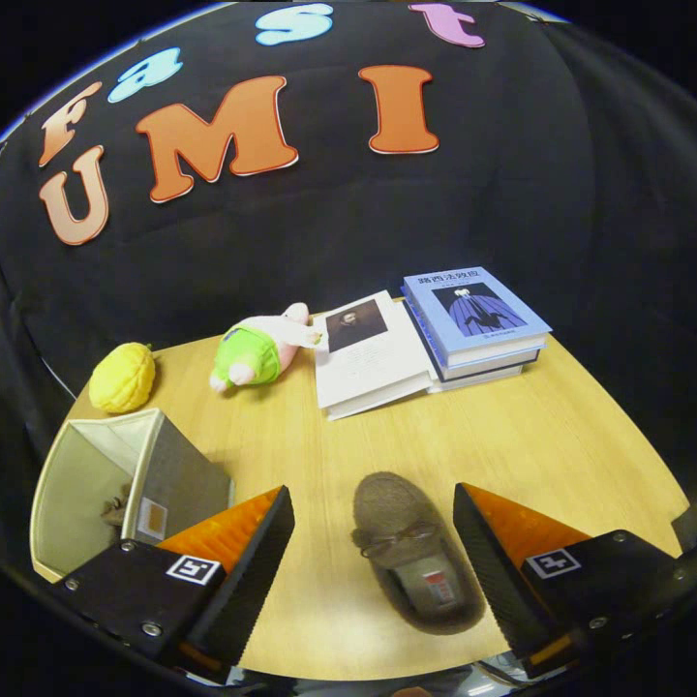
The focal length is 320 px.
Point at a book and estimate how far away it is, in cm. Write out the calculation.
Pixel: (374, 364)
Opposite edges: (315, 370), (417, 336)
Apparent size = √((417 − 315)² + (370 − 336)²) = 108 px
True size ≈ 17.0 cm
Depth = focal length × true size ÷ apparent size = 320 × 17.0 ÷ 108 = 50.4 cm
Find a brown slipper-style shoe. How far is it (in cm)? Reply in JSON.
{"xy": [408, 548], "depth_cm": 23.3}
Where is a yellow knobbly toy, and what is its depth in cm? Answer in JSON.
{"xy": [119, 385], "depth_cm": 49.2}
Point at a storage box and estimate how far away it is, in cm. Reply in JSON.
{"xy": [115, 451], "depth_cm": 29.2}
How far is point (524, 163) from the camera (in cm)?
57.4
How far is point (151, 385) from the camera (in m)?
0.561
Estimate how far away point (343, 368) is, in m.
0.477
